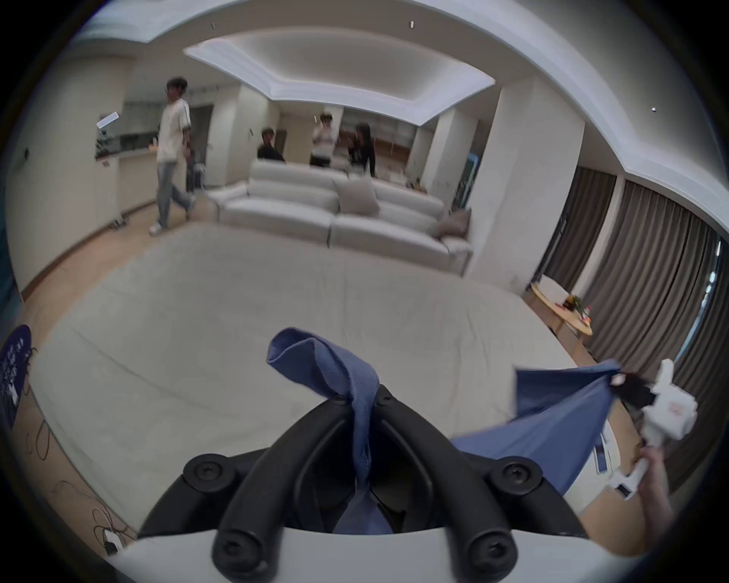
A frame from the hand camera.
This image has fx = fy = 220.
- Tell me how far into the scene the surface at <363, 226> sits, measured from the camera. (in m) Leave out the unit.
= 1.89
- I'd like the distance from the camera to the surface at <298, 306>. (in m) Leave out the unit.
= 0.58
- Say the depth of the surface at <248, 220>. (in m) Leave out the unit.
= 1.76
- Where along the depth axis is the surface at <461, 128>, counting from the camera? (in m) Leave out the unit.
= 2.68
- From this vantage point, how far off is the surface at <208, 445>? (in m) Leave out the unit.
= 0.23
- Compute the depth of the surface at <417, 247> in camera coordinates. (in m) Leave out the unit.
= 1.88
